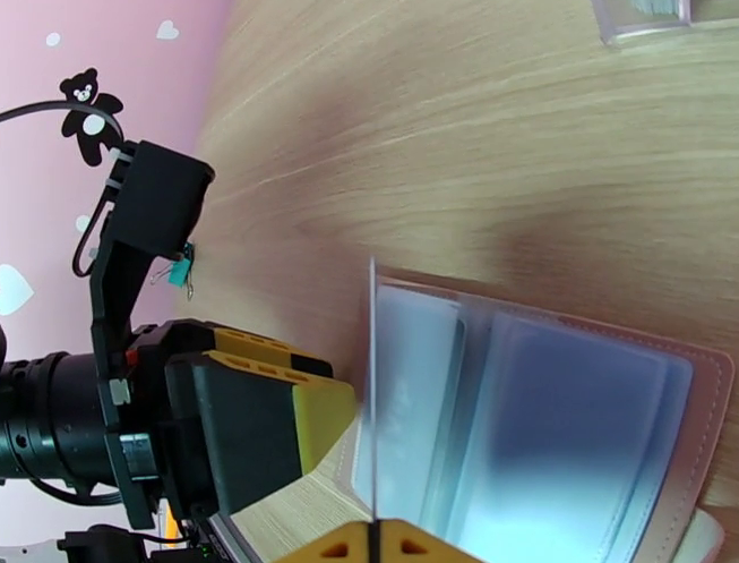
The depth of the spot at pixel (264,184) is 35.0 cm.
The depth of the spot at pixel (92,475) is 16.2 cm.
The depth of the spot at pixel (682,501) is 9.4 cm.
The depth of the spot at pixel (732,525) is 8.0 cm.
The depth of the spot at pixel (18,253) is 50.2 cm.
The depth of the spot at pixel (123,335) is 17.7 cm.
